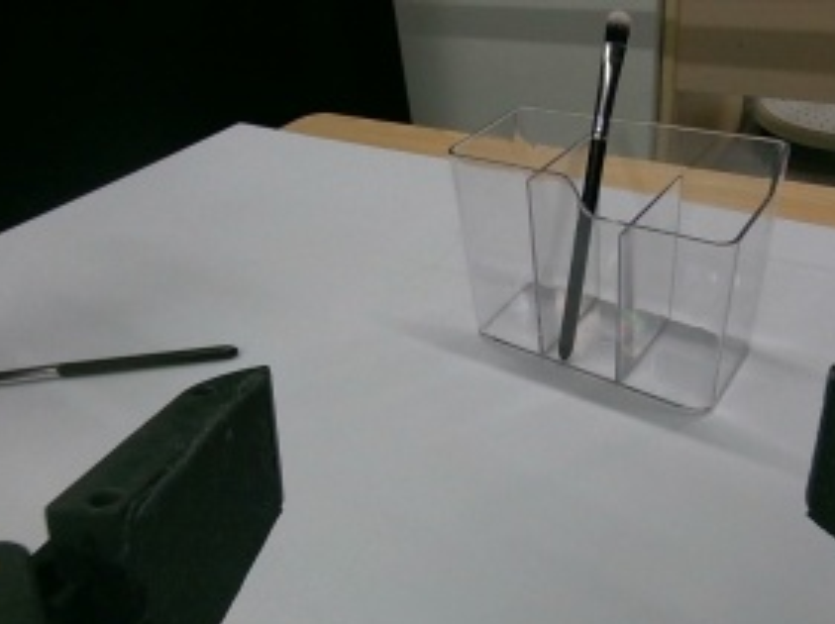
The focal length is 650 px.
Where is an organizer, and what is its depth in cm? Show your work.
Position in the image: (690, 179)
Endpoints: (576, 366), (624, 124)
Size in the image = sqrt((624 - 576)^2 + (366 - 124)^2) = 247 px
Real size ≈ 11.1 cm
Distance from the camera = focal length * real size / size in the image = 650 * 11.1 / 247 = 29.2 cm
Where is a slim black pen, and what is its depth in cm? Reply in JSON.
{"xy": [218, 352], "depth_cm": 34.9}
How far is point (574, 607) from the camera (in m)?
0.219
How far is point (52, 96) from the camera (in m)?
1.156
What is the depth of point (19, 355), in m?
0.377
